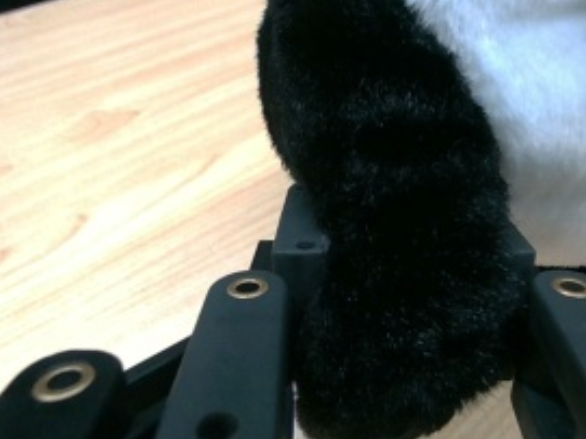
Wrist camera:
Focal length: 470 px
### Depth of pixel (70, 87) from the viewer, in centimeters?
29.6

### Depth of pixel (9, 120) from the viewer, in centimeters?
27.9

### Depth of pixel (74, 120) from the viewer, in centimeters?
27.2

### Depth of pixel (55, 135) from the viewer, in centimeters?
26.5

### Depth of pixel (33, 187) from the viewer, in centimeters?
23.8

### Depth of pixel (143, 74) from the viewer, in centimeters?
29.7

